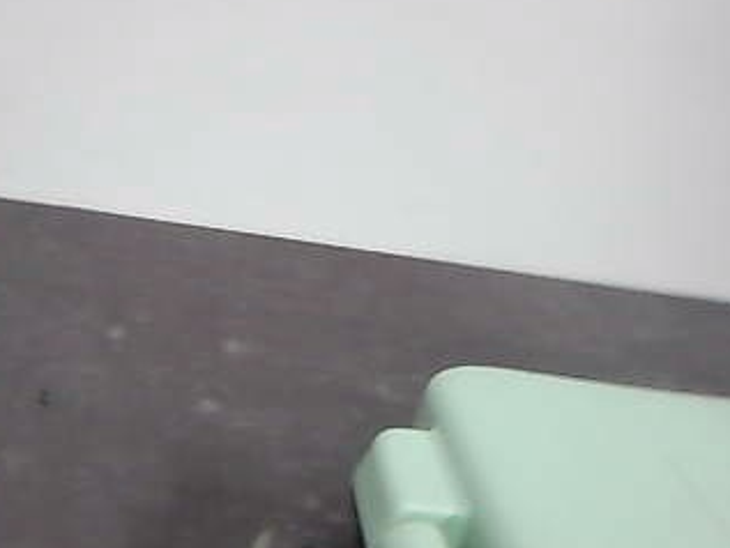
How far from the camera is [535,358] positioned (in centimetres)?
62.4

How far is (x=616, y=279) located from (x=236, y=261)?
0.301 metres

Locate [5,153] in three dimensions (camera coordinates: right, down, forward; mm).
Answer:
(-240, -81, 690)

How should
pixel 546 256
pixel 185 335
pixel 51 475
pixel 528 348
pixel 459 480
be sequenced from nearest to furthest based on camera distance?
pixel 459 480 → pixel 51 475 → pixel 185 335 → pixel 528 348 → pixel 546 256

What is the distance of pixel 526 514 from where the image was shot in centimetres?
28.5

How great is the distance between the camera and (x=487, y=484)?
0.300 meters

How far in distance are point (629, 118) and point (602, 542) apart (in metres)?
0.525

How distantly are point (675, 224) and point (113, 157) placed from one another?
0.409 meters

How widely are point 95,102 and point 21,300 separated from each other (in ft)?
0.640

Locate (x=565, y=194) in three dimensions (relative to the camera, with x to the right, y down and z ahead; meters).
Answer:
(0.143, -0.056, 0.771)

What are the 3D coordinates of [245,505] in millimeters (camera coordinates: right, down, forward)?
(-48, 93, 411)

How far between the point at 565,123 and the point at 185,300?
0.314 meters

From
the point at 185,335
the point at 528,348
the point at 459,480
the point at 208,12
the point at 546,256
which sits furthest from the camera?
the point at 546,256

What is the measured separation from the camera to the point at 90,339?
519 millimetres

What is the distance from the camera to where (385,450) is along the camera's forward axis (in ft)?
1.051

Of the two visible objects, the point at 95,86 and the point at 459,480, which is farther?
the point at 95,86

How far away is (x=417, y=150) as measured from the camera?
2.430ft

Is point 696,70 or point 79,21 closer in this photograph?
point 79,21

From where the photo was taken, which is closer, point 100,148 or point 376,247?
point 100,148

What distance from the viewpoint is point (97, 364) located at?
1.620ft

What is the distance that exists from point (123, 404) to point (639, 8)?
45.9cm

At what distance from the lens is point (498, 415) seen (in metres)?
0.339

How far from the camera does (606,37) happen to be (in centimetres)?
73.4
